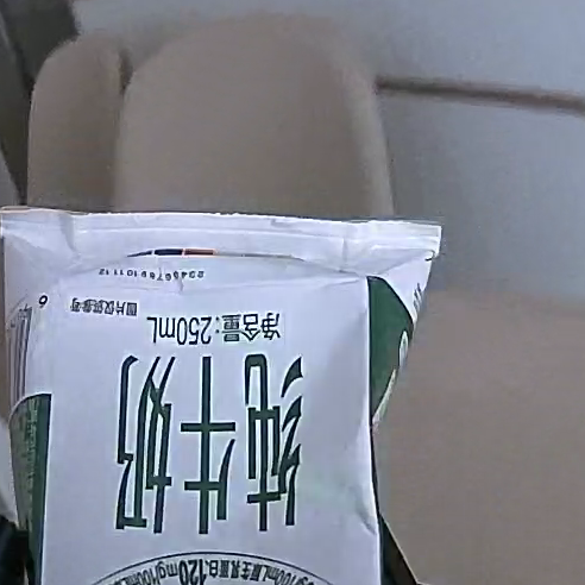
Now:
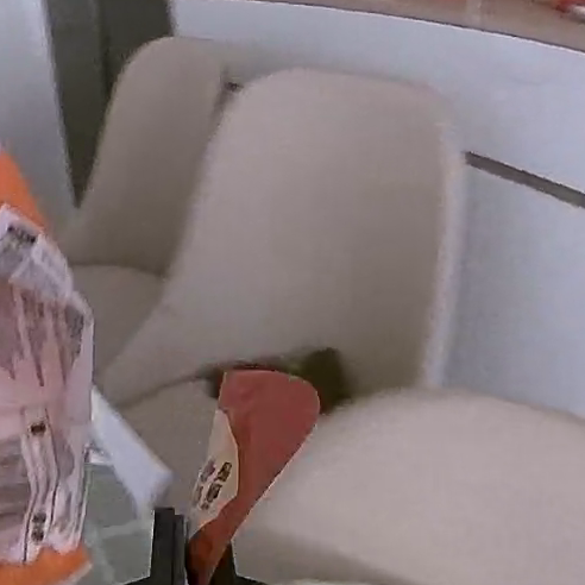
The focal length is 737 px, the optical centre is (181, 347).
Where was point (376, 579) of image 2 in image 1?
hidden
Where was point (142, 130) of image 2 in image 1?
[61, 140]
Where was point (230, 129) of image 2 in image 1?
[133, 112]
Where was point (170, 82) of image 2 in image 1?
[78, 83]
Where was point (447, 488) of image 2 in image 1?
hidden
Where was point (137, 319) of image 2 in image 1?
hidden
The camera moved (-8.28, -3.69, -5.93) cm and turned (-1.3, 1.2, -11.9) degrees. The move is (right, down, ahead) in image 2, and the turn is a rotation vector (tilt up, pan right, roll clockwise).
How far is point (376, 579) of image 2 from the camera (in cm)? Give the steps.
Match in image 1: hidden, so can't triangulate
Depth by eye ≈ 33.2 cm
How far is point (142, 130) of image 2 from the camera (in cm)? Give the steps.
Match in image 1: (61, 140)
Lens distortion: too large to triangulate
Depth by eye ≈ 129.5 cm
